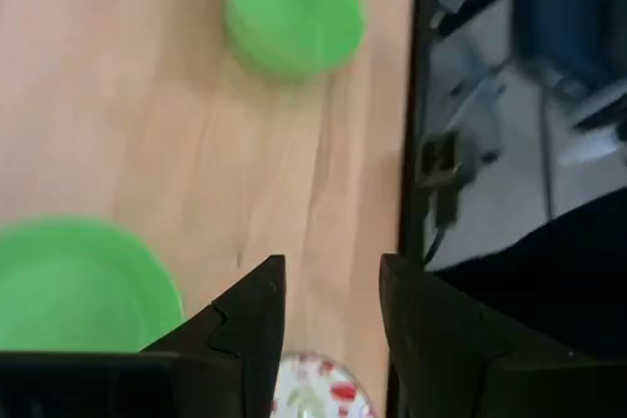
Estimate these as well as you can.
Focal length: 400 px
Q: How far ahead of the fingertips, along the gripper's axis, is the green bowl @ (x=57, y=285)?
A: ~10.3 cm.
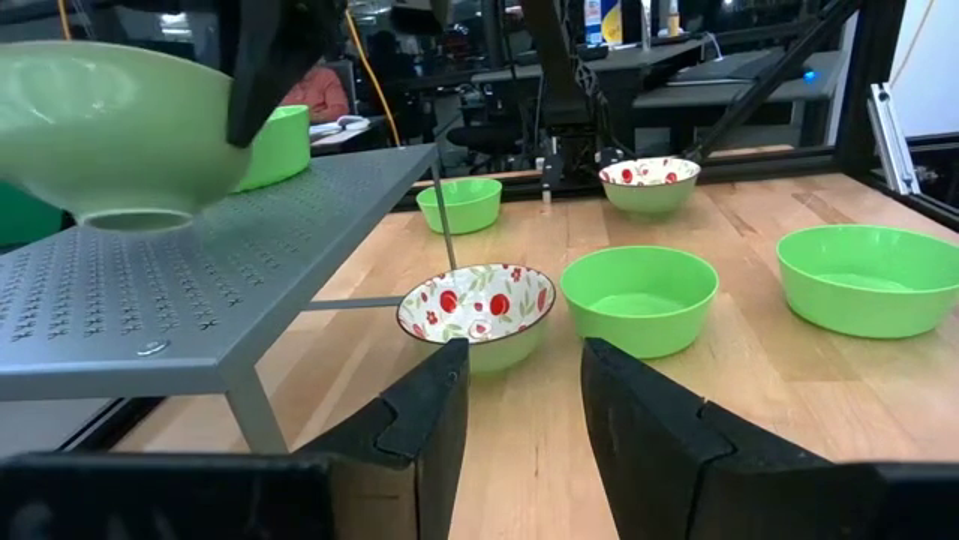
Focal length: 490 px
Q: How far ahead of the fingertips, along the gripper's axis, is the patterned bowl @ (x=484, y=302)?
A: ~29.7 cm.
